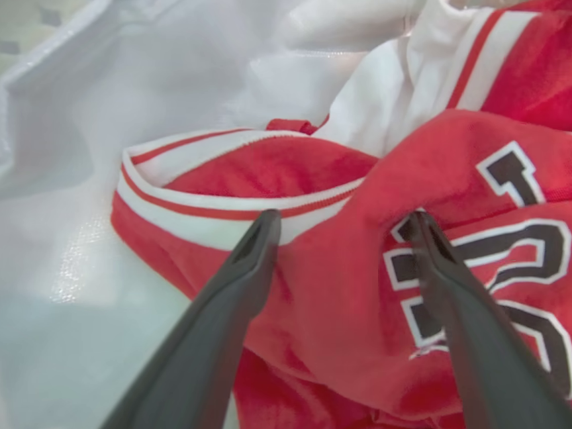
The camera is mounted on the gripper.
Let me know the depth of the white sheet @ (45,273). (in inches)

Approximately 6.2 inches

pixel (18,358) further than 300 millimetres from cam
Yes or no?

No

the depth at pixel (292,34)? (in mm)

Approximately 168 millimetres

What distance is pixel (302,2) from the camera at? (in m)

Approximately 0.158 metres

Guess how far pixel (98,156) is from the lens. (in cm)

Approximately 15.8 centimetres

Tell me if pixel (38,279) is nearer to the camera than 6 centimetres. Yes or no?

No

